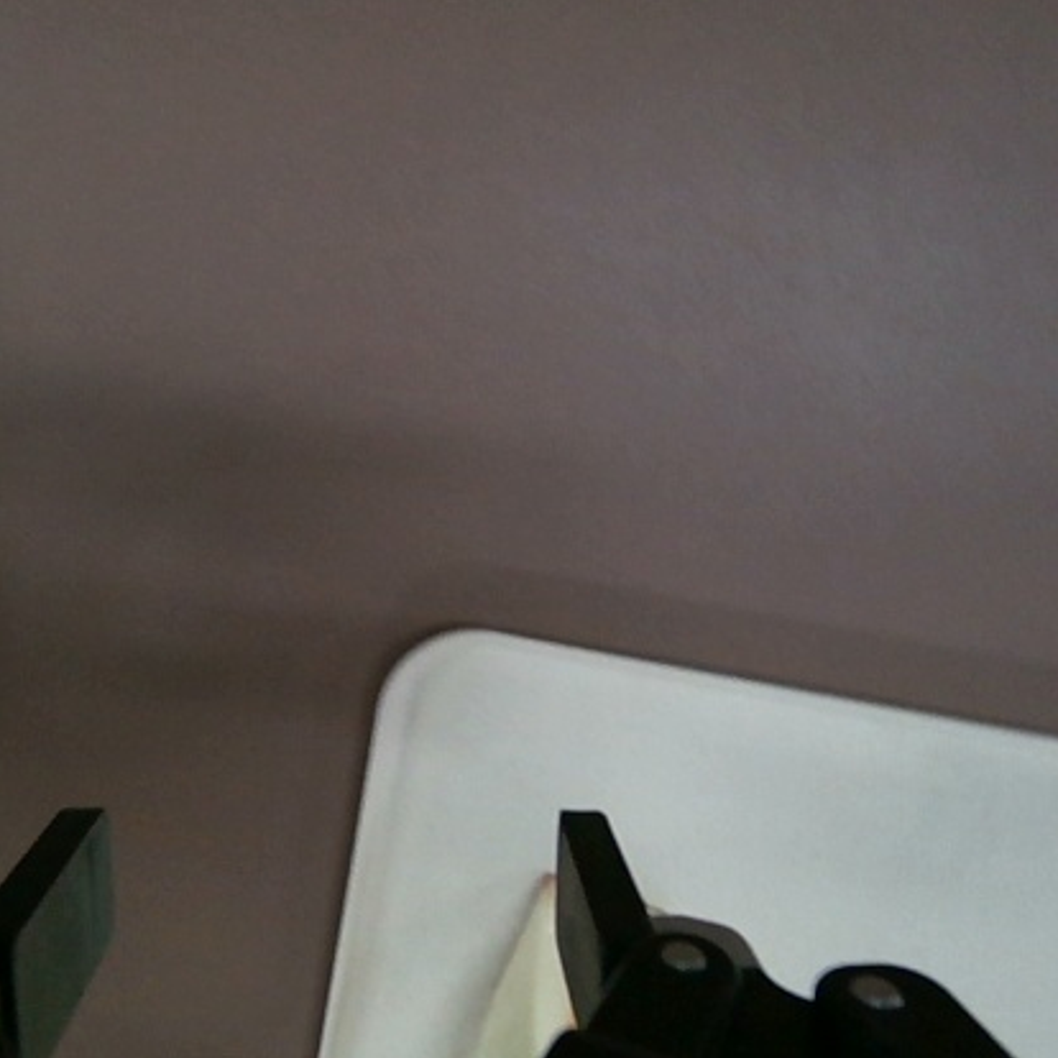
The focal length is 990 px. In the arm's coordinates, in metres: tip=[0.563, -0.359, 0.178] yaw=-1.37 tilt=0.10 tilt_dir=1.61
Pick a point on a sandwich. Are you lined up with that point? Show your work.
Sandwich: at (512, 1020)
Spot straight below the gripper: (428, 599)
Gap right in the image ≈ 0.029 m
Gap up in the image ≈ -0.157 m
Image right, in the arm's axes = (cos(yaw), sin(yaw)) = (cos(-1.37), sin(-1.37)) = (0.199, -0.980)
Image up, in the arm's axes = (-sin(yaw), cos(yaw)) = (0.980, 0.199)
Move = gap right * image right + gap up * image up = 0.029 * (0.199, -0.980) + (-0.157) * (0.980, 0.199) = (-0.148, -0.060) m
Goal = tip + move = (0.563, -0.359) + (-0.148, -0.060) = (0.415, -0.419) m
Length of the move = sqrt((-0.148)^2 + (-0.060)^2) = 0.160 m
Lined up (within 0.02 m)? 0.160 >= 0.02, so no
